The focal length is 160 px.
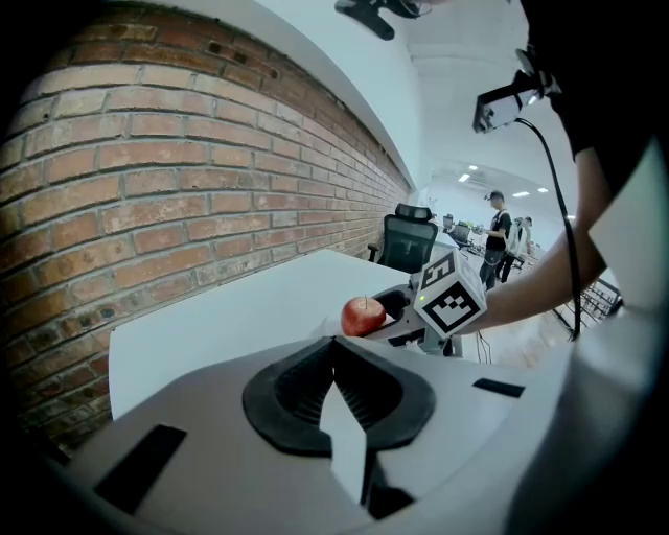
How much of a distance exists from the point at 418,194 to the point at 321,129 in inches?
115.50

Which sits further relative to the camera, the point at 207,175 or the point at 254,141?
the point at 254,141

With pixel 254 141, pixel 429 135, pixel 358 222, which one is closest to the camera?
pixel 254 141

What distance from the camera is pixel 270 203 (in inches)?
17.57

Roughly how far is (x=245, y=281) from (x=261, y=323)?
0.604ft

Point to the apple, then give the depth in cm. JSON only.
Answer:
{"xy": [363, 315], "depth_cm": 23.6}

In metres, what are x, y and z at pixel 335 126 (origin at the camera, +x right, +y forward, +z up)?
(0.003, 0.562, 0.616)

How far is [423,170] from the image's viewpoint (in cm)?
257.4

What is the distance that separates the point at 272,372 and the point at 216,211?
0.408 meters

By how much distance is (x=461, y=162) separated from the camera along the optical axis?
7.041 ft

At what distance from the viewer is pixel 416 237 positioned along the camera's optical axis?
1374 mm

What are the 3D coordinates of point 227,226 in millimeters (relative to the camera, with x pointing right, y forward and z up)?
(-276, 356, 104)

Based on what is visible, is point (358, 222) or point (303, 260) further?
point (358, 222)

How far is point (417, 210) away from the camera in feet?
4.585

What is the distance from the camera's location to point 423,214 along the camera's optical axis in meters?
1.379

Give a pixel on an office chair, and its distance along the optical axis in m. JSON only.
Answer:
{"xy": [410, 239], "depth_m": 1.387}

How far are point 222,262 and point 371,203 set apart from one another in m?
1.095

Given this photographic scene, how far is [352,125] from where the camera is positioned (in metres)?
0.659

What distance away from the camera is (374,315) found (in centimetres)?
23.8
